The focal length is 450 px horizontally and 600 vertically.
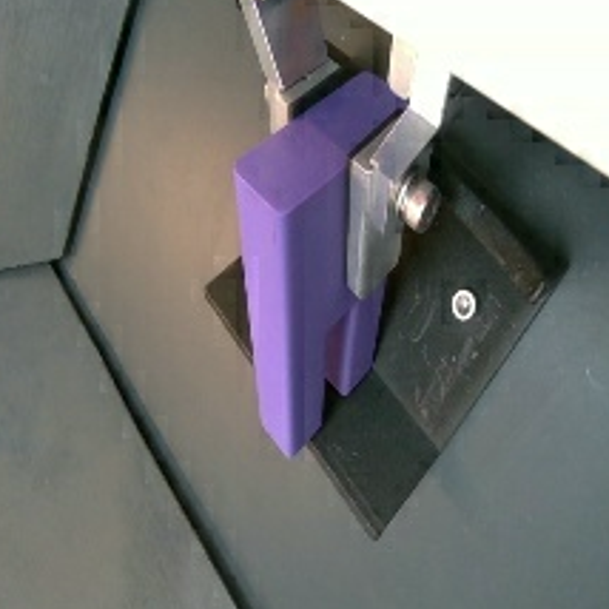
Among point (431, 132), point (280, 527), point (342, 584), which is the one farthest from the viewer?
point (280, 527)

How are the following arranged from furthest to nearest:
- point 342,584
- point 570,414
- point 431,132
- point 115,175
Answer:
point 115,175 > point 342,584 > point 570,414 > point 431,132

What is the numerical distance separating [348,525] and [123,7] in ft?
0.893

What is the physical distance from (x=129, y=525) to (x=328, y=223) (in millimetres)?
235

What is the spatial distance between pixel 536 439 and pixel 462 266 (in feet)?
0.199

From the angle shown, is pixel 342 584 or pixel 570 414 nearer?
pixel 570 414

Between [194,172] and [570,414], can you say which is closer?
[570,414]

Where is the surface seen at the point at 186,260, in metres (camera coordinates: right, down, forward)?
(-0.074, -0.021, 0.283)

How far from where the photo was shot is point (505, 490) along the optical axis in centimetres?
18.3

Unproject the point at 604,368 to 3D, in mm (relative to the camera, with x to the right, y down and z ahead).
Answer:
(112, 18, 160)

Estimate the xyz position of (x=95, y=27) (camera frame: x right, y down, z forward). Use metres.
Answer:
(-0.134, -0.133, 0.291)

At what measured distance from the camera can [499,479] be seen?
7.23 inches

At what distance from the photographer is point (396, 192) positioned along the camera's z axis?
0.381ft

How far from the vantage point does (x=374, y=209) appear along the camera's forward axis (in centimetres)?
12.2

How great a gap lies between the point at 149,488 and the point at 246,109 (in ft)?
0.628

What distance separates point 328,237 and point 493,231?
0.150 ft

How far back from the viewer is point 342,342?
0.593 ft

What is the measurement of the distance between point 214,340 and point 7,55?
0.195 m

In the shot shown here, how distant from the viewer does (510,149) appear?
0.174 meters

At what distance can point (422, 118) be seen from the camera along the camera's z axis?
4.47 inches

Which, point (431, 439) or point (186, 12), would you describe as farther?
point (186, 12)

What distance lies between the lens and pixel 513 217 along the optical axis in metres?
0.175

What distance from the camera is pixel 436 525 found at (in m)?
0.200
